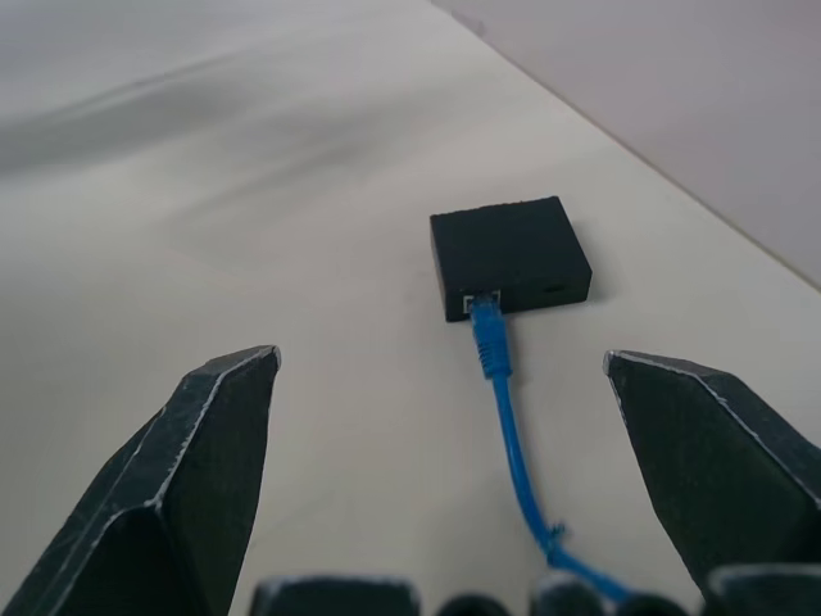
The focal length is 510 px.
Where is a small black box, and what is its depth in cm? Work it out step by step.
Location: (511, 250)
Edges: (437, 268), (580, 246)
Size in the image = sqrt((580 - 437)^2 + (268 - 246)^2) = 145 px
Actual size: about 5.4 cm
Distance from the camera = focal length * actual size / size in the image = 510 * 5.4 / 145 = 19.0 cm
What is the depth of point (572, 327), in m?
0.18
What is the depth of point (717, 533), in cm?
7.0
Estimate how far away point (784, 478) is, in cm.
5.9
